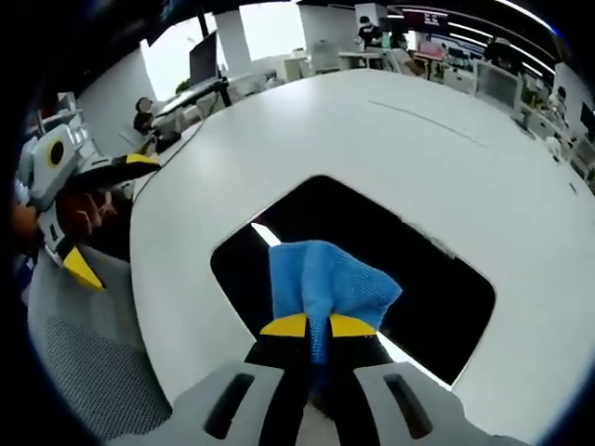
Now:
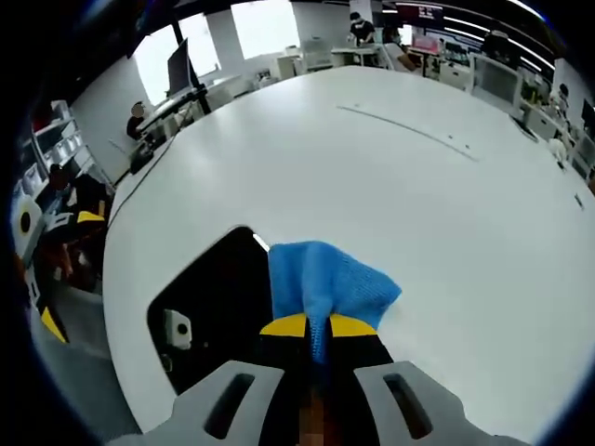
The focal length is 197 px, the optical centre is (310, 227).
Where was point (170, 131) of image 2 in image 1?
[180, 126]
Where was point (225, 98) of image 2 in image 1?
[236, 95]
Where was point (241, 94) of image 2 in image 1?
[249, 93]
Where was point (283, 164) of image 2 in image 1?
[333, 138]
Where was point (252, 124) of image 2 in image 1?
[289, 110]
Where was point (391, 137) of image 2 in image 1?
[415, 125]
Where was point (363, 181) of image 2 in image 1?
[402, 151]
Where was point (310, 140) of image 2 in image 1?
[351, 123]
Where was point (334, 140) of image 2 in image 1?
[371, 124]
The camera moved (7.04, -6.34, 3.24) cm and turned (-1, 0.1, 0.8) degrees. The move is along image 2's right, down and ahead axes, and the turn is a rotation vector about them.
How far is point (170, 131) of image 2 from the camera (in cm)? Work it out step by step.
Match in image 1: (180, 126)
Lens distortion: too large to triangulate
Depth ≈ 148.2 cm
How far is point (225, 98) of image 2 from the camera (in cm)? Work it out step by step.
Match in image 1: (236, 95)
Lens distortion: too large to triangulate
Depth ≈ 162.4 cm
